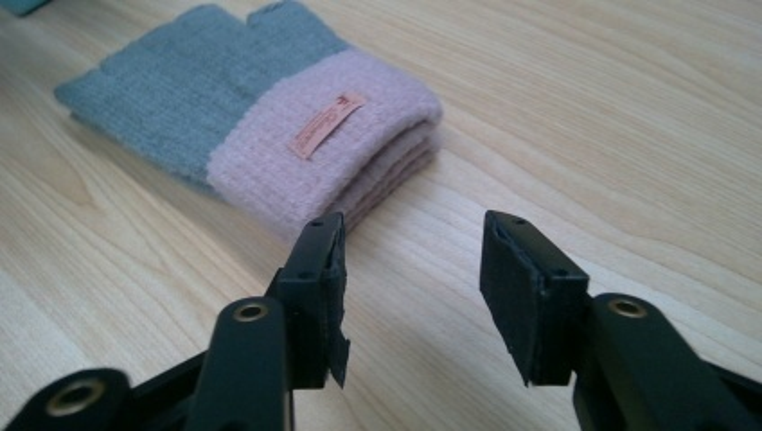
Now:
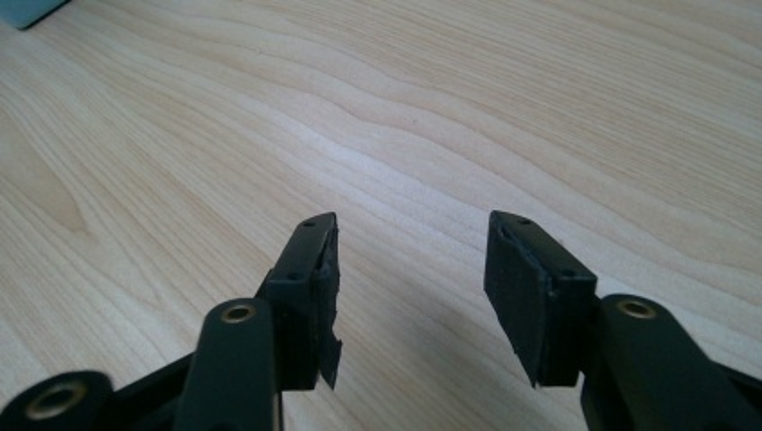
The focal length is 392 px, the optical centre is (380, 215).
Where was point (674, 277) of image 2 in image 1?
[612, 248]
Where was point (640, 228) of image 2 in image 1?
[586, 209]
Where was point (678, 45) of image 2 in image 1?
[622, 58]
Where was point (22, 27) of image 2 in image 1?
[21, 14]
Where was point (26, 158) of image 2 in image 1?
[30, 138]
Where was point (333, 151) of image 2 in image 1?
hidden
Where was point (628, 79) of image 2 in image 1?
[580, 85]
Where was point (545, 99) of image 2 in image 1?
[510, 99]
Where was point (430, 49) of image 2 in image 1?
[411, 52]
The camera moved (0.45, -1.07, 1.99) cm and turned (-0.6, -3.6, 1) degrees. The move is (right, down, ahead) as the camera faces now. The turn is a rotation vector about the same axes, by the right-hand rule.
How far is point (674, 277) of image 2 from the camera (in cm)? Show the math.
Match in image 1: (612, 248)
Lens distortion: small
Without the rotation = (612, 248) rotated by (0.6, 3.6, -1) degrees = (647, 241)
Parallax in y = 241 − 277 = -36 px
Pixels from centre = 241 − 215 = 26 px
Depth = (focal length × move down − pixels from centre × move ahead) / parallax = (392 × (-1.07) − 26 × 1.99) / (-36) = (-419.44 − 51.74) / (-36) = -471.18 / (-36) = 13.1 cm
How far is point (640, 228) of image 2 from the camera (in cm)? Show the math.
Match in image 1: (586, 209)
Lens distortion: small
Without the rotation = (586, 209) rotated by (0.6, 3.6, -1) degrees = (618, 201)
Parallax in y = 201 − 228 = -27 px
Pixels from centre = 201 − 215 = -14 px
Depth = (focal length × move down − pixels from centre × move ahead) / parallax = (392 × (-1.07) − (-14) × 1.99) / (-27) = (-419.44 − (-27.86)) / (-27) = -391.58 / (-27) = 14.5 cm
